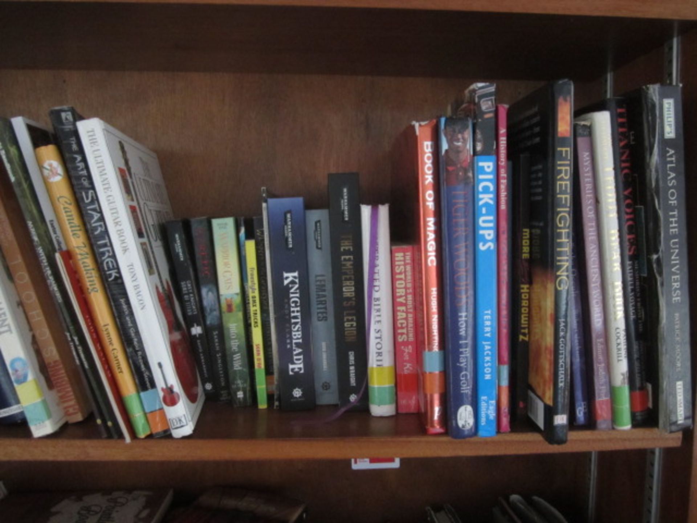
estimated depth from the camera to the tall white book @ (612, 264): 50.0 cm.
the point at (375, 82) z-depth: 66.4 cm.
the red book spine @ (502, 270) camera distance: 50.1 cm.
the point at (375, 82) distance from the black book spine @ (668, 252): 35.8 cm.
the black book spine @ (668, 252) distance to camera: 49.8 cm.
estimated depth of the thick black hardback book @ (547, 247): 48.7 cm.
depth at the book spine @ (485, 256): 49.1 cm.
